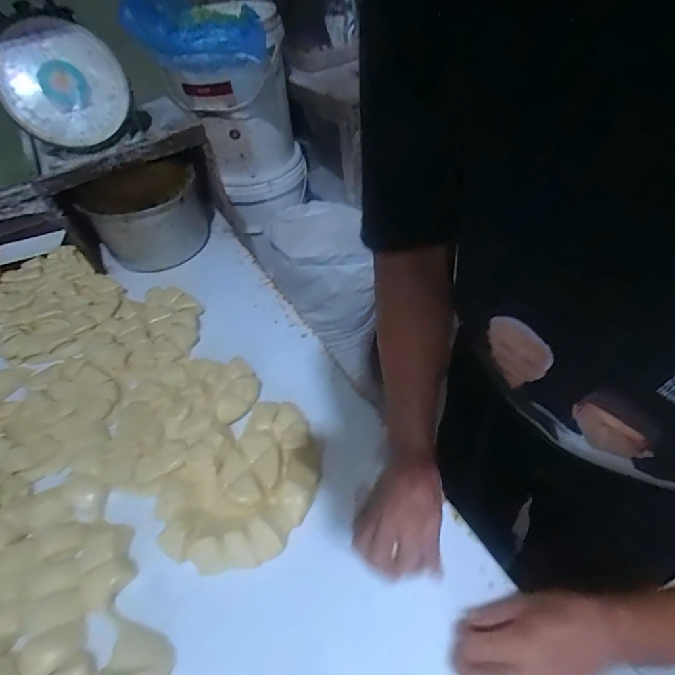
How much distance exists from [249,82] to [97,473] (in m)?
0.946

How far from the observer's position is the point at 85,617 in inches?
17.84

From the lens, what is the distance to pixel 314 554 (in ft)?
1.607

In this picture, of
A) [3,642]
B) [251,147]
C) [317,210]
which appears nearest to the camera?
[3,642]

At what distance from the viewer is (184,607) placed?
46.0 cm

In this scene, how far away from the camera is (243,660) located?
1.401 ft

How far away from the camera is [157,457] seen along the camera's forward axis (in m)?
0.552

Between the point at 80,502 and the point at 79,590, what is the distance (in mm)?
110

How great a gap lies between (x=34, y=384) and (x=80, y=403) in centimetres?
10.3

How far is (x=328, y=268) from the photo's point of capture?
43.38 inches

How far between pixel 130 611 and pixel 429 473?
1.222 ft

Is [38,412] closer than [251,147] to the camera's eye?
Yes

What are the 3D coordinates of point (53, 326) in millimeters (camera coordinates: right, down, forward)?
(-523, -21, 756)

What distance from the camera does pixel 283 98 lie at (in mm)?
1175

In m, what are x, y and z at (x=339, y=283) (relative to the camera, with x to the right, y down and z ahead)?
(0.005, -0.149, 1.125)

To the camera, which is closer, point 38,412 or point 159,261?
point 38,412

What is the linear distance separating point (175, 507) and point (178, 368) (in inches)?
9.30

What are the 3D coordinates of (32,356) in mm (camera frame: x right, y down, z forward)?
(-533, 32, 718)

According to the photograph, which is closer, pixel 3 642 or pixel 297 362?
pixel 3 642

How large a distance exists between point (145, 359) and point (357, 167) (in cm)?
76.4

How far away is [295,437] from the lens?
567 mm

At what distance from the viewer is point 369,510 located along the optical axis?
48.7 centimetres

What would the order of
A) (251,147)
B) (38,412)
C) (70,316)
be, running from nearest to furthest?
(38,412) < (70,316) < (251,147)
